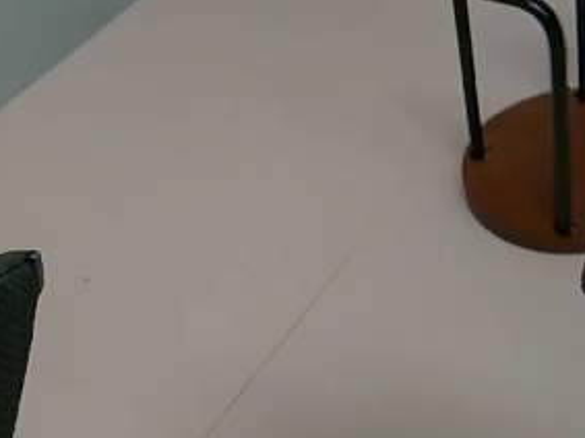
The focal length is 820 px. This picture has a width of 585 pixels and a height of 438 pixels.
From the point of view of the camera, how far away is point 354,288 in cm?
36.4

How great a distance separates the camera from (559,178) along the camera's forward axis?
1.095ft

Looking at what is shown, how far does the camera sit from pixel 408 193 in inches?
15.87

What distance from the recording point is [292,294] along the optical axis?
0.374m

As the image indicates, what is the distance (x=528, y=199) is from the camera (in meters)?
0.357

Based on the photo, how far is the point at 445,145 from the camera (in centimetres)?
42.1

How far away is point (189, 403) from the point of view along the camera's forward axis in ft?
1.110

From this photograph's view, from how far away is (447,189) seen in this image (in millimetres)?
396

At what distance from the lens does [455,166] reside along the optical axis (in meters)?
0.406
